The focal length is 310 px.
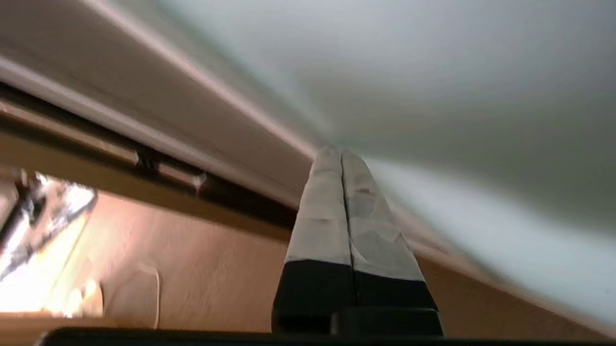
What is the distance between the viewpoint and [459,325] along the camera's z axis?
751 millimetres

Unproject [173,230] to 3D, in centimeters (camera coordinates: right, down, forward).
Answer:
(-67.6, 28.7, 154.8)

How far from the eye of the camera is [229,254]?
1256 mm

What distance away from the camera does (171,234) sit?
1.539m

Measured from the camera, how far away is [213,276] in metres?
1.267

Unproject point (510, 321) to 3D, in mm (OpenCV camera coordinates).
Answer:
(465, 341, 698)

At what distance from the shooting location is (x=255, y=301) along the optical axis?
1104 millimetres

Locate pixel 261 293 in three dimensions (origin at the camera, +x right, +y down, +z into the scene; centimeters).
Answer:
(-16.5, 42.8, 109.9)

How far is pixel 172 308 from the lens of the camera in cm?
134.2

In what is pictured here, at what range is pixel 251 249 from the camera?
1196 mm

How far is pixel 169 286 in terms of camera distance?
4.634 feet

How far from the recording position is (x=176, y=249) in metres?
1.467
